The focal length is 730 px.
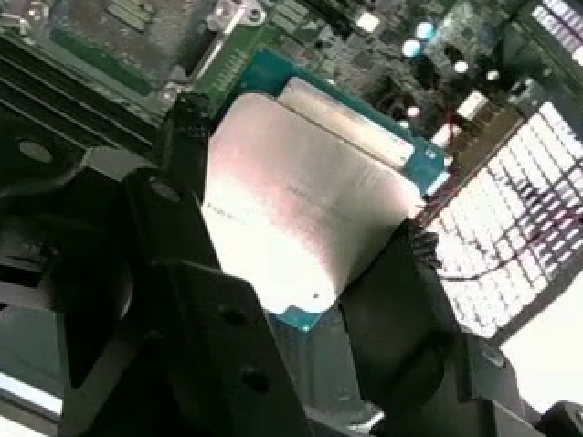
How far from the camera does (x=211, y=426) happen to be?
6.9 centimetres

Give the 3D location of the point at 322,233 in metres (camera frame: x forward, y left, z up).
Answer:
(0.149, -0.006, -0.003)

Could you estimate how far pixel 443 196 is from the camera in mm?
341

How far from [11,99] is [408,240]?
0.255 meters

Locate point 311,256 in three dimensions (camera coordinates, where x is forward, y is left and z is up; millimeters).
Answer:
(152, -4, -8)

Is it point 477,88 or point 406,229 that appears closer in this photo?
point 406,229

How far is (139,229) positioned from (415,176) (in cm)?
6.6

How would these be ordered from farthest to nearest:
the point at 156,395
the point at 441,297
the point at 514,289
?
the point at 514,289
the point at 441,297
the point at 156,395

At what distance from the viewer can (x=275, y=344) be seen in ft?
0.278

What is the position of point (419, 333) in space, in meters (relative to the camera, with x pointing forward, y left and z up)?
(0.131, -0.023, -0.021)

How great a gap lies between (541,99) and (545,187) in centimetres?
5.3

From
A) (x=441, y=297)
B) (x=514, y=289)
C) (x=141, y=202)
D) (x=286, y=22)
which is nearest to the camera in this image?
(x=141, y=202)

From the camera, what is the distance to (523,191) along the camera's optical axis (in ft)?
0.962

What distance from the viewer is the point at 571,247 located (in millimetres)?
238

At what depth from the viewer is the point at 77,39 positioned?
1.068 ft

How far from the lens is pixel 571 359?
46.9 cm

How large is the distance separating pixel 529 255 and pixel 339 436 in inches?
7.49

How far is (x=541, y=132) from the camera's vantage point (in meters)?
0.304

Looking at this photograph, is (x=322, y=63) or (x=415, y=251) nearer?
(x=415, y=251)

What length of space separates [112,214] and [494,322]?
0.578 feet

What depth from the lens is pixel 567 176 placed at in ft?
0.900

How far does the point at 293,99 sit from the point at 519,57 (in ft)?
0.730

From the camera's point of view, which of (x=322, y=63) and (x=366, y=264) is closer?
(x=366, y=264)
